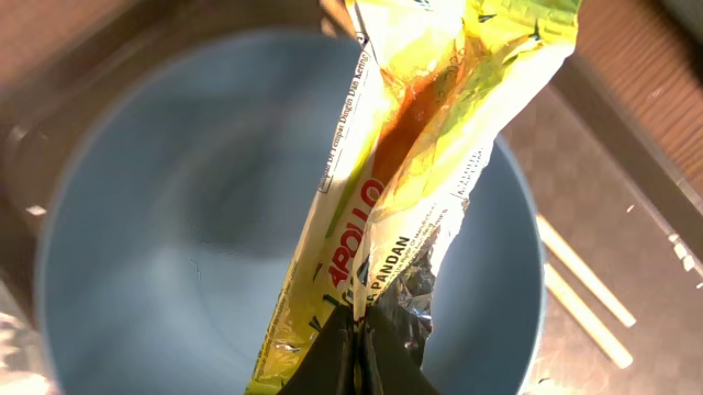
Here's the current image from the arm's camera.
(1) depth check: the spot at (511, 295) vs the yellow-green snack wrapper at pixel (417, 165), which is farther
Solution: spot at (511, 295)
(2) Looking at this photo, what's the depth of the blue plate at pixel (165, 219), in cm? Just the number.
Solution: 17.4
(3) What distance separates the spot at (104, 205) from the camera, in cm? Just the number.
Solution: 15.5
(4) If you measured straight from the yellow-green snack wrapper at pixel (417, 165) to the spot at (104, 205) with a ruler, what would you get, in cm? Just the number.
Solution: 14.6
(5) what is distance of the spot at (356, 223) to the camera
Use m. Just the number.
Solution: 0.093
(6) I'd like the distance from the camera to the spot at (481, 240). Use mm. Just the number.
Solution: 163
